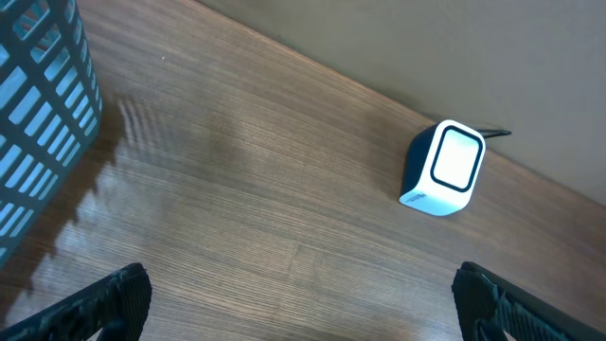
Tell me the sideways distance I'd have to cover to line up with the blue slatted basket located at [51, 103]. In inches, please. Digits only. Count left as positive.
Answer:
+7.5
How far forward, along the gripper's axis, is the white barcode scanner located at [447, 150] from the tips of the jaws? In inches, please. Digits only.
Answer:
12.8
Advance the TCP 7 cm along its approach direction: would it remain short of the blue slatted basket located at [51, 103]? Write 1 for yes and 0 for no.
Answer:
1
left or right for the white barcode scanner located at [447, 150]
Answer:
right
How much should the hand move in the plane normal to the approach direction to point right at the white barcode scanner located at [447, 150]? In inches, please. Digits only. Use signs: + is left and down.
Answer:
(-7.9, +3.5)
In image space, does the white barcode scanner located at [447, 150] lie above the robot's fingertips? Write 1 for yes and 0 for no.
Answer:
1
